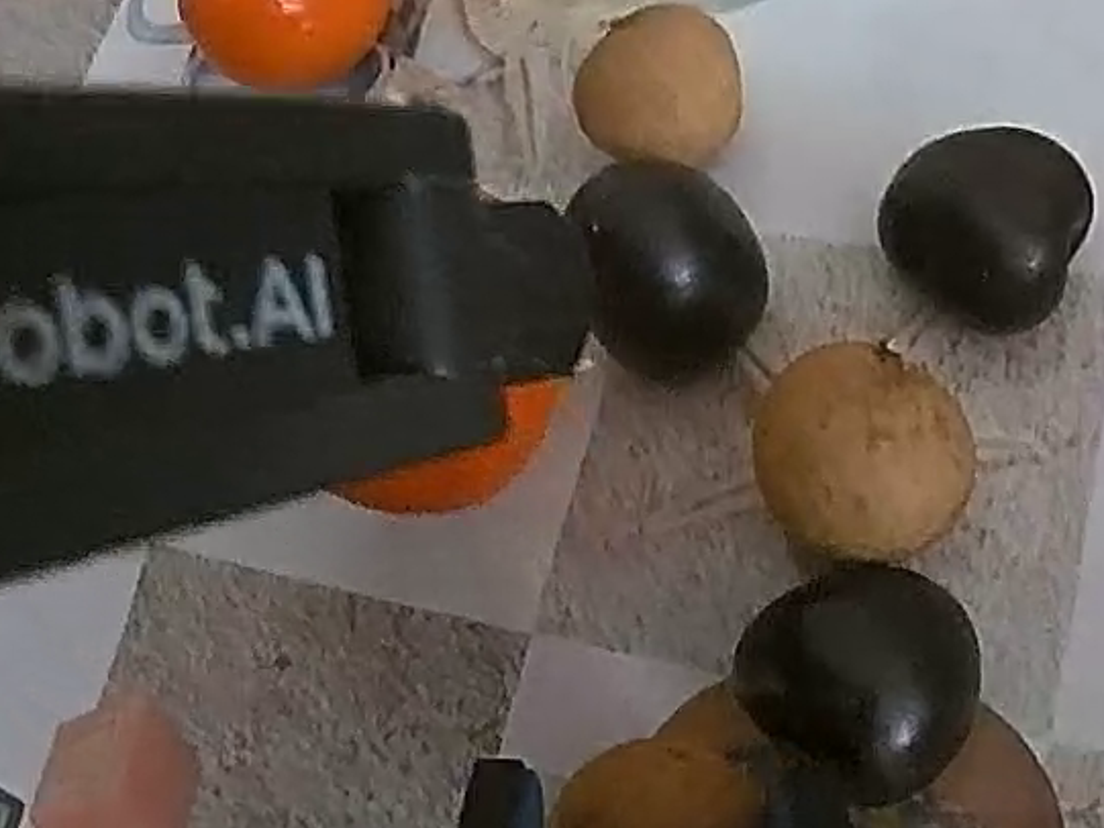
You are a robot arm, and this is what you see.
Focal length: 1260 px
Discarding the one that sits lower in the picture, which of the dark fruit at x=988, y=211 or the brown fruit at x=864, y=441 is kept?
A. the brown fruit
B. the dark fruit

B

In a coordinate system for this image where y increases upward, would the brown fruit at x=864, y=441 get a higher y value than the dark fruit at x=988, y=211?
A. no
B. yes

A

